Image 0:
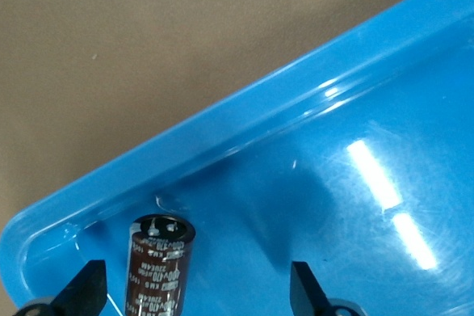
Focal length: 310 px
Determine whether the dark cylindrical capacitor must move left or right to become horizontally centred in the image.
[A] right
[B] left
[A] right
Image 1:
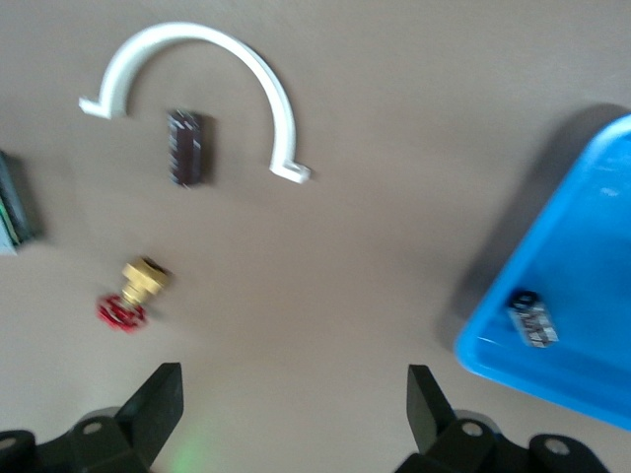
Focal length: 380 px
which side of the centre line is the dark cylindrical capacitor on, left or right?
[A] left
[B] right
[A] left
